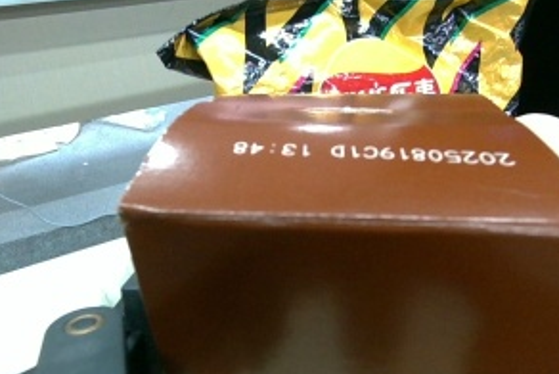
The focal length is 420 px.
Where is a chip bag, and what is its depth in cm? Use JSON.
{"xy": [395, 37], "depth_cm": 18.5}
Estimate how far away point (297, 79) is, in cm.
16.6
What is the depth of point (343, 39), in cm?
17.3
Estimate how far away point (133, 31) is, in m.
1.248
